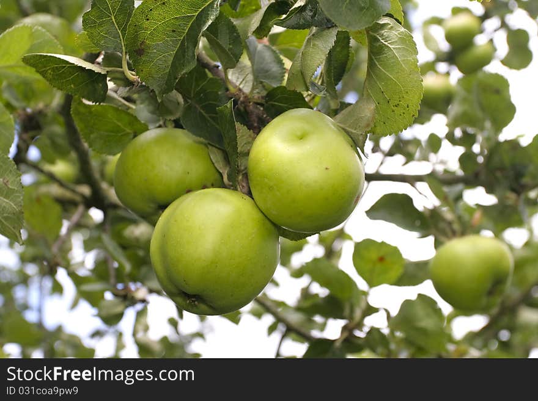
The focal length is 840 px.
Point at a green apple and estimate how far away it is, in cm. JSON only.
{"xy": [213, 251], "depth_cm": 46.8}
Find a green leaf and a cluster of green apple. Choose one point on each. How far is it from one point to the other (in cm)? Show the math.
Green leaf: at (393, 77), depth: about 48.4 cm
Cluster of green apple: at (228, 220), depth: about 47.1 cm
Offset across the image: about 12.6 cm
Depth offset = 48.4 - 47.1 = 1.3 cm
Total distance = sqrt(offset across the image^2 + depth offset^2) = sqrt(12.6^2 + 1.3^2) = 12.7 cm
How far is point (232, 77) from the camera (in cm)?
55.6
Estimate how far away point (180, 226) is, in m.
0.474
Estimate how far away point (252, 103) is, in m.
0.537
